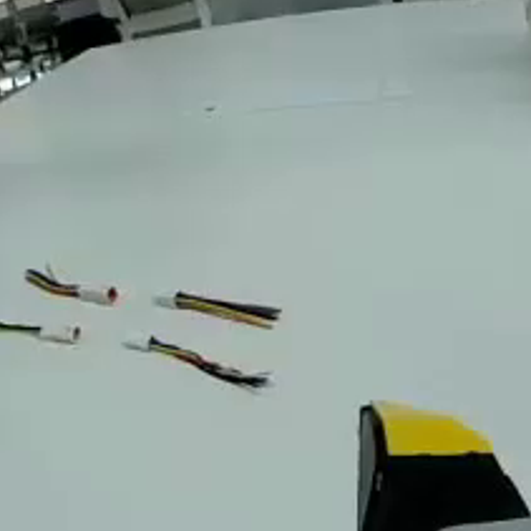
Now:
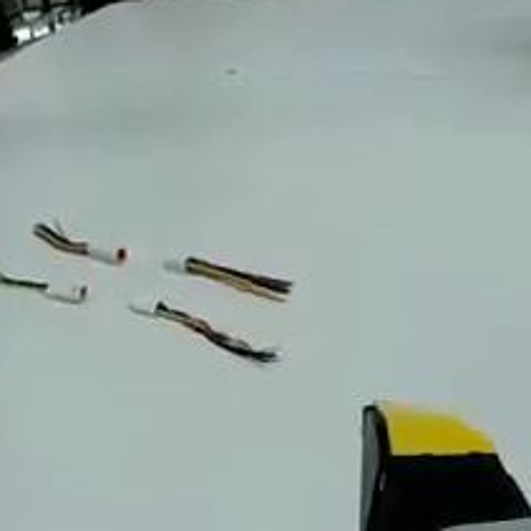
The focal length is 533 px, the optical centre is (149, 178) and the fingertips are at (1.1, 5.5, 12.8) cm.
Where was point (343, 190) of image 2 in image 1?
[324, 215]
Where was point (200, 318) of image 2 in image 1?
[191, 349]
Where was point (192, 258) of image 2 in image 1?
[181, 293]
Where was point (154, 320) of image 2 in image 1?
[147, 355]
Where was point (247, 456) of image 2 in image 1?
[245, 478]
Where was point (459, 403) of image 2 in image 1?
[449, 411]
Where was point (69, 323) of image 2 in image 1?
[64, 362]
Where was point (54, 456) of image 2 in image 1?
[56, 489]
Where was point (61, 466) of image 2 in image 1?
[63, 498]
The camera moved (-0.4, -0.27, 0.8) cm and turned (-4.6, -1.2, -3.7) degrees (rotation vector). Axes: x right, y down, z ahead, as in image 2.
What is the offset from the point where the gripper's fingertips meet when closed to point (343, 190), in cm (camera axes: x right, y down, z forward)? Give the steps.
Match in image 1: (324, 215)
Lens distortion: small
Corrected for the turn = (324, 215) rotated by (4.6, 1.2, 3.7) degrees = (334, 184)
Shift in x = 334 - 343 = -9 px, too small to triangulate
Depth: about 36.1 cm
Right of the camera: about 13.8 cm
Down from the camera: about 0.8 cm
From the fingertips = (right, down, depth) - fingertips = (13.8, 0.8, 36.1) - (1.1, 5.5, 12.8) = (12.7, -4.7, 23.3) cm
Between the fingers? no
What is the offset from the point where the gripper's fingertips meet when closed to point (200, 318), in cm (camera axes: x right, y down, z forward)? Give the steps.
Match in image 1: (191, 349)
Lens distortion: too large to triangulate
Depth: about 28.2 cm
Right of the camera: about 2.8 cm
Down from the camera: about 7.6 cm
From the fingertips = (right, down, depth) - fingertips = (2.8, 7.6, 28.2) - (1.1, 5.5, 12.8) = (1.7, 2.1, 15.4) cm
Between the fingers? no
